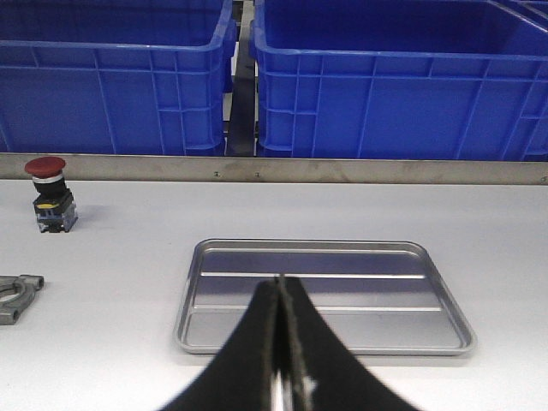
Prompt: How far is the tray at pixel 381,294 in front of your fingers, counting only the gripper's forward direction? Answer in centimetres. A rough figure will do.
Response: 23 centimetres

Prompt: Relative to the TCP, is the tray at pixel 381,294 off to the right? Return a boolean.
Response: true

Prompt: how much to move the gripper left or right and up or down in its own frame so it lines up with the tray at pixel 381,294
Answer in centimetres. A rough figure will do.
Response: right: 10 centimetres, down: 15 centimetres

